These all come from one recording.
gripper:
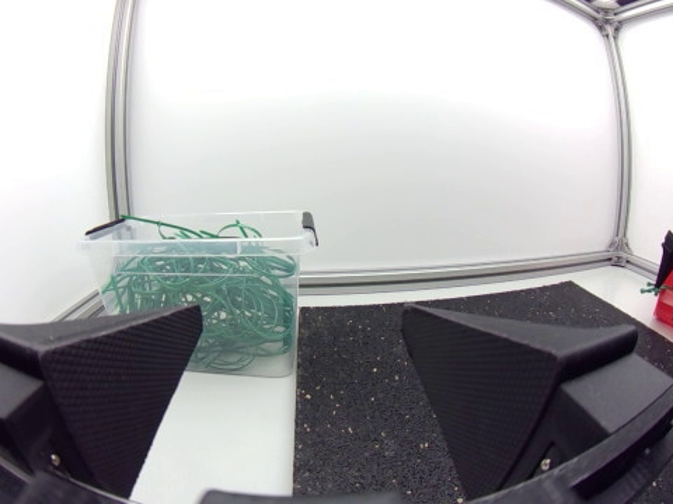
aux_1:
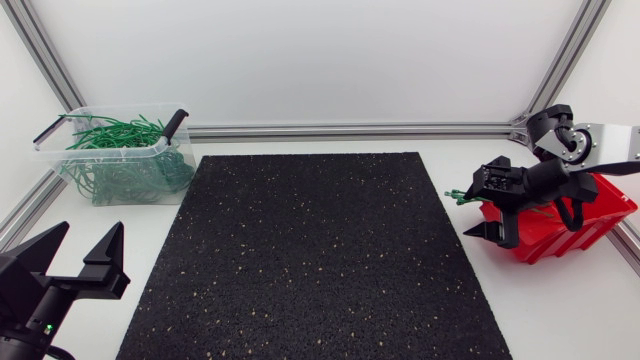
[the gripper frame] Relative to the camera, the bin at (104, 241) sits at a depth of twenty-seven centimetres.
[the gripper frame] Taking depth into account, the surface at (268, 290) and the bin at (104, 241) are nineteen centimetres apart.
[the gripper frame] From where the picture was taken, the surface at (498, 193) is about sixty-five centimetres away.
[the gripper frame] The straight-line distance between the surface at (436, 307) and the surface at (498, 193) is thirty-three centimetres.
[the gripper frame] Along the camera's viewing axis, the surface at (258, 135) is fifty-seven centimetres out.
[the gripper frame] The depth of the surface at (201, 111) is fifty-four centimetres.
